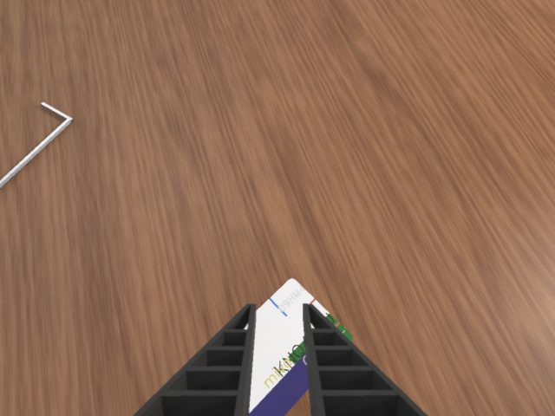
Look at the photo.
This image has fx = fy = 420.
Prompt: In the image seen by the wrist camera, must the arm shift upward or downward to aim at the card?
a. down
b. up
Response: a. down

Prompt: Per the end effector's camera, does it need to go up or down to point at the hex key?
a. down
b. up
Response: b. up

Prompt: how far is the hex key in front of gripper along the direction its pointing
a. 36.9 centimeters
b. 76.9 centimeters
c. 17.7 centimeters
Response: c. 17.7 centimeters

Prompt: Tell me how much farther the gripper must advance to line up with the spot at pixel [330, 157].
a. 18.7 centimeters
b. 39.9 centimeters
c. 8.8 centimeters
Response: a. 18.7 centimeters

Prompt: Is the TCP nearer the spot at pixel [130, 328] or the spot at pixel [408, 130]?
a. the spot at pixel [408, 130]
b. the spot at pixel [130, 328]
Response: b. the spot at pixel [130, 328]

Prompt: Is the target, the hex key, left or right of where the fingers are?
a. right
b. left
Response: b. left

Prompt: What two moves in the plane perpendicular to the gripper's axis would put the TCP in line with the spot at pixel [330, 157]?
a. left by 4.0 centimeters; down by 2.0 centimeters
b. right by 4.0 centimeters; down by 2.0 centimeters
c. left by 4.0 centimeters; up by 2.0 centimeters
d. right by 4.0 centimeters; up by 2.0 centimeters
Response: d. right by 4.0 centimeters; up by 2.0 centimeters

